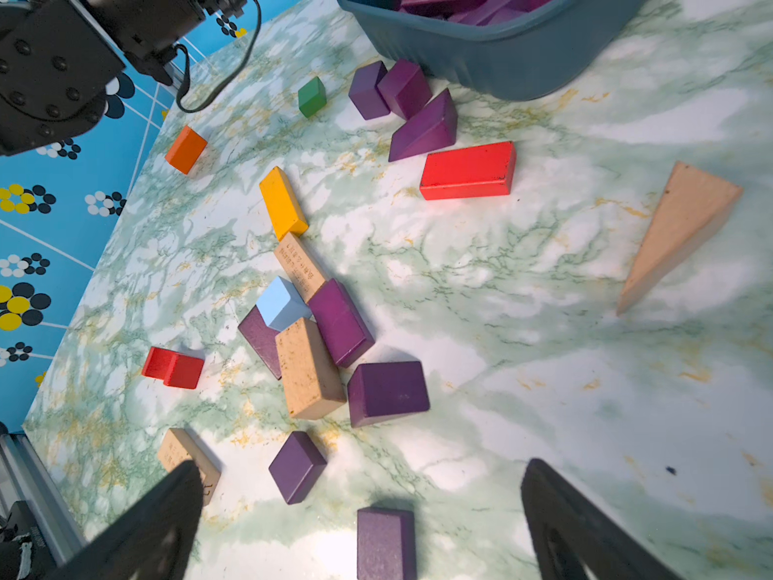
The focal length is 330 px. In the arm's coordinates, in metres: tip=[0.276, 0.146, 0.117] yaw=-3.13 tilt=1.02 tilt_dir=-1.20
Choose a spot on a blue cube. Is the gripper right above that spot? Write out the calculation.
Blue cube: at (280, 303)
Where the gripper would land: (455, 474)
Gap right in the image ≈ -0.112 m
Gap up in the image ≈ 0.107 m
Image right, in the arm's axes = (cos(yaw), sin(yaw)) = (cos(-3.13), sin(-3.13)) = (-1.000, -0.012)
Image up, in the arm's axes = (-sin(yaw), cos(yaw)) = (0.012, -1.000)
Move = gap right × image right + gap up × image up = -0.112 × (-1.000, -0.012) + 0.107 × (0.012, -1.000) = (0.113, -0.106) m
Target = tip + move = (0.276, 0.146) + (0.113, -0.106) = (0.389, 0.040) m
Length of the move = √(0.113² + (-0.106)²) = 0.155 m
Lined up (within 0.02 m)? 0.155 ≥ 0.02, so no
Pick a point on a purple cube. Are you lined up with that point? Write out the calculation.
Purple cube: at (296, 467)
Where the gripper would land: (455, 474)
Gap right in the image ≈ -0.099 m
Gap up in the image ≈ 0.002 m
Image right, in the arm's axes = (cos(yaw), sin(yaw)) = (cos(-3.13), sin(-3.13)) = (-1.000, -0.012)
Image up, in the arm's axes = (-sin(yaw), cos(yaw)) = (0.012, -1.000)
Move = gap right × image right + gap up × image up = -0.099 × (-1.000, -0.012) + 0.002 × (0.012, -1.000) = (0.099, -0.001) m
Target = tip + move = (0.276, 0.146) + (0.099, -0.001) = (0.375, 0.145) m
Length of the move = √(0.099² + (-0.001)²) = 0.099 m
Lined up (within 0.02 m)? 0.099 ≥ 0.02, so no
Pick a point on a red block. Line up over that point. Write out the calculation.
Red block: at (474, 171)
Where the gripper would land: (455, 474)
Gap right in the image ≈ 0.040 m
Gap up in the image ≈ 0.167 m
Image right, in the arm's axes = (cos(yaw), sin(yaw)) = (cos(-3.13), sin(-3.13)) = (-1.000, -0.012)
Image up, in the arm's axes = (-sin(yaw), cos(yaw)) = (0.012, -1.000)
Move = gap right × image right + gap up × image up = 0.040 × (-1.000, -0.012) + 0.167 × (0.012, -1.000) = (-0.038, -0.167) m
Target = tip + move = (0.276, 0.146) + (-0.038, -0.167) = (0.238, -0.021) m
Length of the move = √((-0.038)² + (-0.167)²) = 0.171 m
Lined up before moving (within 0.02 m)? 0.171 ≥ 0.02, so no
